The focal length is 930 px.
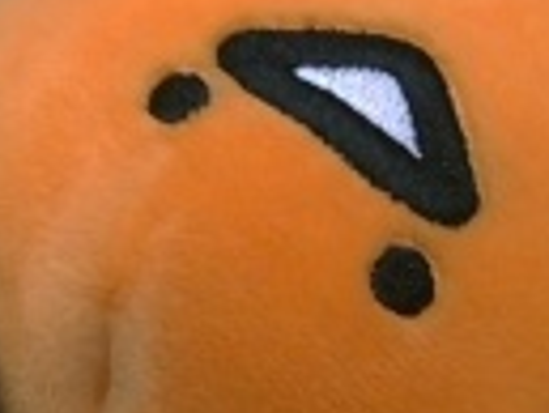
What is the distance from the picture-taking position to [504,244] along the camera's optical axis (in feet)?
0.262

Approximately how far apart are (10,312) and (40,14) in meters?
0.030

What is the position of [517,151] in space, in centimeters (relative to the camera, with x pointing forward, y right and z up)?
(8.2, 2.1, 0.5)

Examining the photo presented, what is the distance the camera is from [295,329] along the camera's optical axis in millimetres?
76

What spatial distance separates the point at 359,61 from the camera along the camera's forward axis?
84 millimetres

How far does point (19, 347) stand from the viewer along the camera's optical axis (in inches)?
3.23

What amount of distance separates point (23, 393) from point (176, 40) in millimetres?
35

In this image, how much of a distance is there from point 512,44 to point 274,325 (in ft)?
0.108

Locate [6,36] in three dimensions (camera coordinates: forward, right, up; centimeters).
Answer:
(9.4, -2.7, 1.7)

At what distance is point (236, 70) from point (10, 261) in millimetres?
27

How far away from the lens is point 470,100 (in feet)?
0.271

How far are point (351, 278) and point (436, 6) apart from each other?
26mm

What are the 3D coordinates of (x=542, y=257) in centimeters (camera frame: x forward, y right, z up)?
(8.0, 2.3, -0.5)

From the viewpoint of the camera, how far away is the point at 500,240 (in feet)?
0.262

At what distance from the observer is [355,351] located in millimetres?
76

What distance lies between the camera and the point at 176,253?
7.8cm

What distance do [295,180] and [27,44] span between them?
0.031 m

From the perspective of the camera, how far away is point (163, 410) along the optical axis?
0.076m
